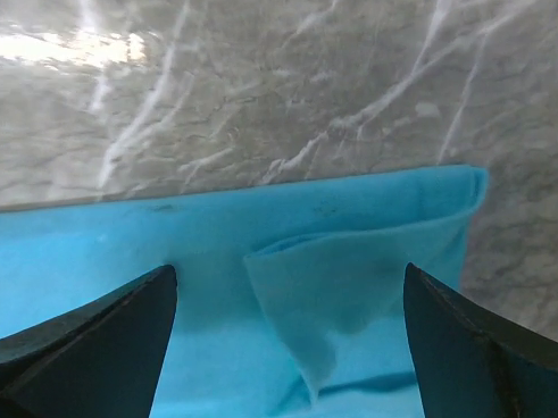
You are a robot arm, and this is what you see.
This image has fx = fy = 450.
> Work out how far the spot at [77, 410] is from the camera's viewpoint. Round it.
0.09 meters
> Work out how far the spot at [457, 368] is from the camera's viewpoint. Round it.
0.09 meters
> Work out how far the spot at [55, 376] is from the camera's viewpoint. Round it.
0.08 meters
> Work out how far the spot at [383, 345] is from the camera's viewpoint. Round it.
0.18 meters
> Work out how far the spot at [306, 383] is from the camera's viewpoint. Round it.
0.17 meters
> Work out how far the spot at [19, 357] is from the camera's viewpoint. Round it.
0.07 meters
